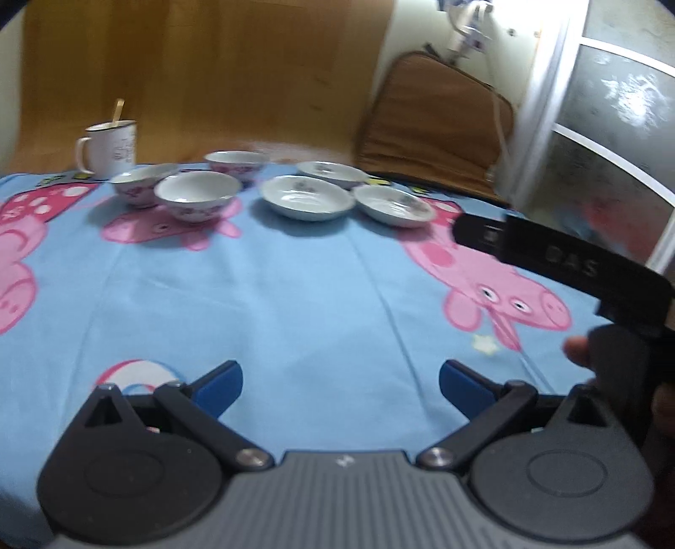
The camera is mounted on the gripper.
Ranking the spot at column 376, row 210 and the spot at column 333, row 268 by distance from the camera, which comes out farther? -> Out of the spot at column 376, row 210 and the spot at column 333, row 268, the one further from the camera is the spot at column 376, row 210.
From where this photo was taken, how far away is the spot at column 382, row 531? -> The distance between the lens and the spot at column 382, row 531 is 4.0 cm.
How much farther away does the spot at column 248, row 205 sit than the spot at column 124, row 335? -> Seen from the camera, the spot at column 248, row 205 lies further off than the spot at column 124, row 335 by about 18.1 cm.
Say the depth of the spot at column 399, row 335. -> The camera sees the spot at column 399, row 335 at a depth of 24.6 cm.
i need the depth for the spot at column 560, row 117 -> The range from the camera to the spot at column 560, row 117 is 56.2 cm.
